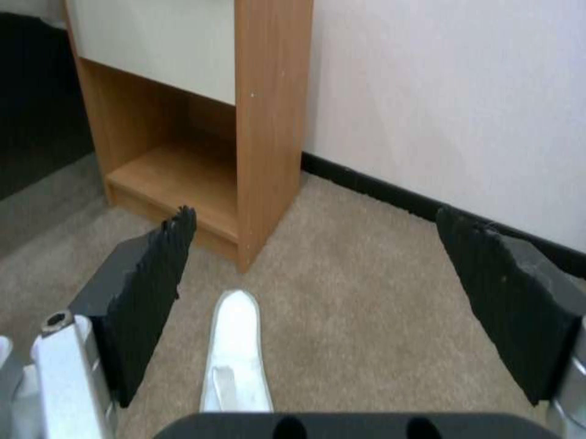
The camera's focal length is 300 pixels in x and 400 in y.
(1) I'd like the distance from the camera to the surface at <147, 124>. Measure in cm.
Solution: about 77.2cm
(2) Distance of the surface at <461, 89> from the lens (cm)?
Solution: about 68.1cm
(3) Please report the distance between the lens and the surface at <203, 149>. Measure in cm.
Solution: about 82.8cm
